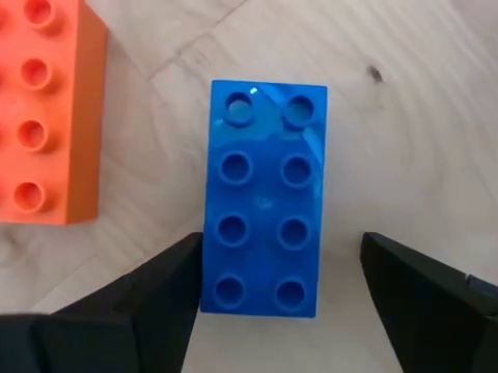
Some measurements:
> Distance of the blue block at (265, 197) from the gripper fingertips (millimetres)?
Around 35 millimetres.
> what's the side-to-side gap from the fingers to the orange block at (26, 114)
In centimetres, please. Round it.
7 centimetres left.
